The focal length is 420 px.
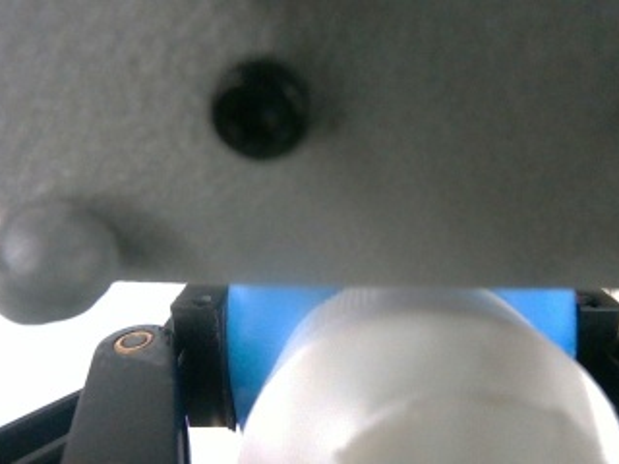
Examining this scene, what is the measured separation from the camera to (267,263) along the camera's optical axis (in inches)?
2.17

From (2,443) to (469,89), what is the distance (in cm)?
9.1

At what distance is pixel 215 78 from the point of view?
4.2 cm

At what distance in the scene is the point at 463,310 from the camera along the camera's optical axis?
6.2cm

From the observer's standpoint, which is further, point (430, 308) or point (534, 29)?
point (430, 308)

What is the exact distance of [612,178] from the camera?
0.045 m

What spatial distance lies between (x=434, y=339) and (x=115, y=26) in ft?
0.175

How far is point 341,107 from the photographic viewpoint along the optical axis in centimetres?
4.3

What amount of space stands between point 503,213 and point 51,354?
363 millimetres

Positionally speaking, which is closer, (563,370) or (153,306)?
(563,370)

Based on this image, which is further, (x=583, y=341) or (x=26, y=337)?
(x=26, y=337)

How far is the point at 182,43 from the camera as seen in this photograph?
0.133ft

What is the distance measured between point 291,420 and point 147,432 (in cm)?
2.2

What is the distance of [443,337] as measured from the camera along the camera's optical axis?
5.9cm

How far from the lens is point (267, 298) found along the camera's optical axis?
0.084 meters

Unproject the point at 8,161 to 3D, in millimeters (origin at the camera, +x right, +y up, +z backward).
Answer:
(-34, 8, -49)

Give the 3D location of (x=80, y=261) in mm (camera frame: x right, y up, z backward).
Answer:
(-27, -4, -52)

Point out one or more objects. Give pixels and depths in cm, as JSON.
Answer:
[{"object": "cap", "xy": [428, 385], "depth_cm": 5.4}]
